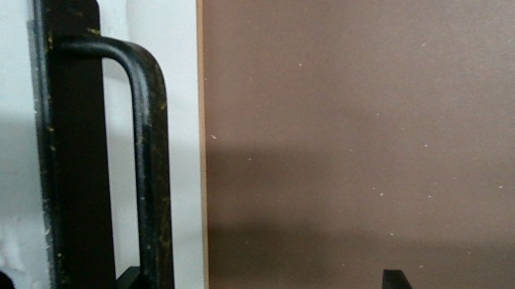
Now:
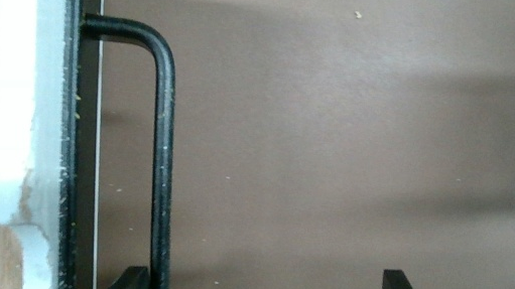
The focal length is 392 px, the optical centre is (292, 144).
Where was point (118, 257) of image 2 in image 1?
[378, 261]
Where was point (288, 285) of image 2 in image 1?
out of view
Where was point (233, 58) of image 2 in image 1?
[513, 51]
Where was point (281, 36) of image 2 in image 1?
out of view
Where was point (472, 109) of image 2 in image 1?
out of view
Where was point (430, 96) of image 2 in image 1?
out of view
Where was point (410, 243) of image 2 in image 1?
out of view
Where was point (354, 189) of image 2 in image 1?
out of view
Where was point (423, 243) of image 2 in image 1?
out of view
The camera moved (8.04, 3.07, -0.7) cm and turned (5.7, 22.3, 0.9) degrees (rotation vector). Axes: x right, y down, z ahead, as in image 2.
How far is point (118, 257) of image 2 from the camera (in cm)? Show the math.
In image 1: (378, 261)
Lens distortion: small
With the camera's turn undone = (378, 261) rotated by (-5.7, -22.3, -0.9) degrees = (226, 304)
Parallax in x = 226 − 118 = 108 px
Pixels from centre = 226 − 292 = -66 px
Depth = (focal length × move right − pixels from centre × move ahead) / parallax = (392 × 8.04 − (-66) × (-0.7)) / 108 = (3151.68 − 46.2) / 108 = 3105.48 / 108 = 28.8 cm
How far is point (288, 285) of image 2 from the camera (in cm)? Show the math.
In image 1: out of view, so can't triangulate
Depth by eye ≈ 30.9 cm
